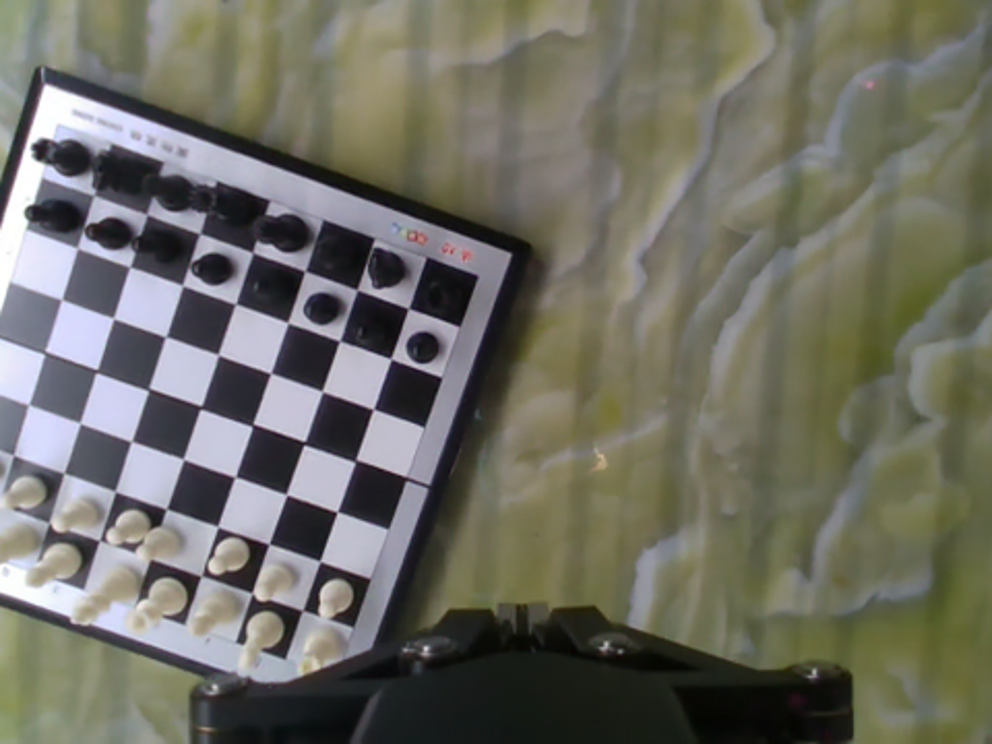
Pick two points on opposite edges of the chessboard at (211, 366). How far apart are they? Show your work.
Actual size ~ 21.5 cm
Edge pixels: (116, 643), (285, 155)
Apparent size = sqrt((285 - 116)**2 + (643 - 155)**2) = 516 px
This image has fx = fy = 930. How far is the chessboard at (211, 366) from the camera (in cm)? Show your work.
Depth = focal length * actual size / apparent size = 930 * 21.5 / 516 = 38.8 cm
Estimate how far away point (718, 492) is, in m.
0.404
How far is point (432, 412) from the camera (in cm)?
38.5
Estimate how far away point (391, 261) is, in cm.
37.2
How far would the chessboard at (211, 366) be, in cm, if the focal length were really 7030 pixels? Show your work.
Depth = focal length * actual size / apparent size = 7030 * 21.5 / 516 = 292.9 cm
